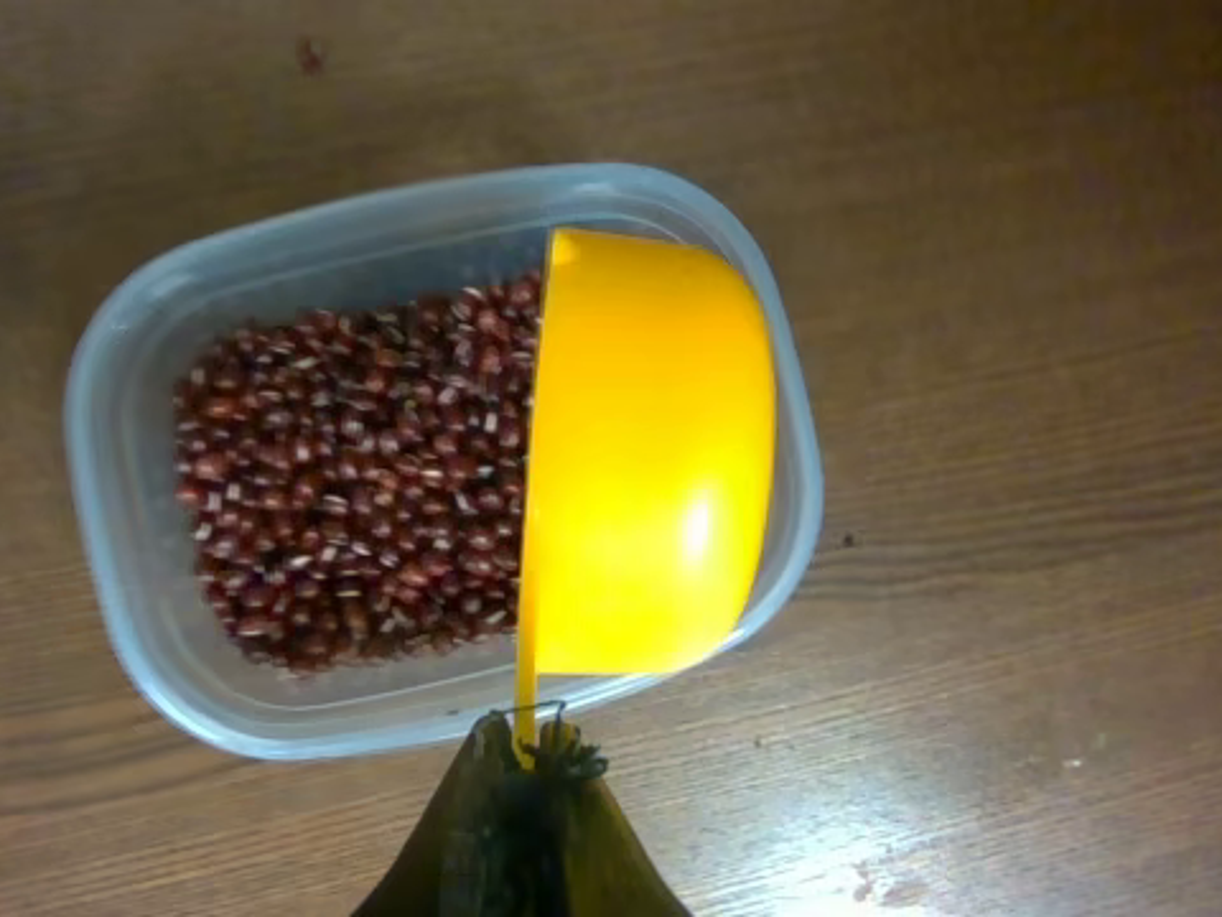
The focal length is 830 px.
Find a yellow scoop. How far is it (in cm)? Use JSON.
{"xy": [650, 441], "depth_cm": 9.3}
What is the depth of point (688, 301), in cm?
9.9
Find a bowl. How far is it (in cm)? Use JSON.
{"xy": [372, 250], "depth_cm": 18.9}
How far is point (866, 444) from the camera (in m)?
0.27
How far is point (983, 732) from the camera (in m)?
0.27
